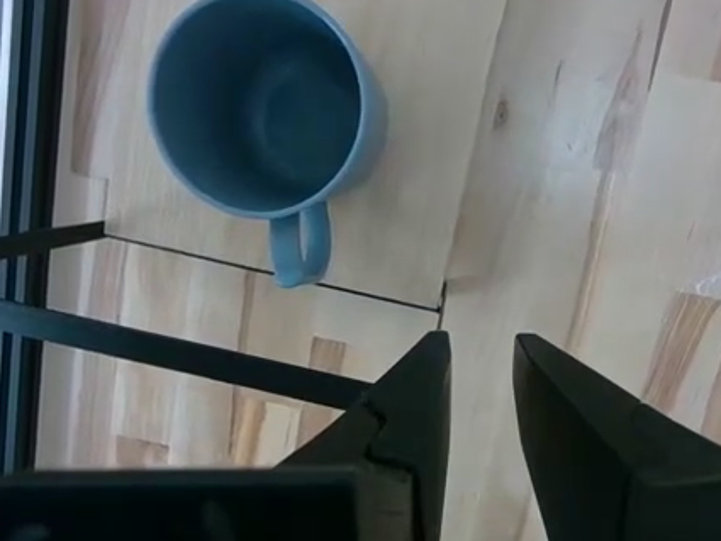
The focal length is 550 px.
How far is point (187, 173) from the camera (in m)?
0.218
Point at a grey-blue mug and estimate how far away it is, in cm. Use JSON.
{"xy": [267, 102], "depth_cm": 29.5}
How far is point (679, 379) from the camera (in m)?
0.359
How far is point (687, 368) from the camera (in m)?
0.358
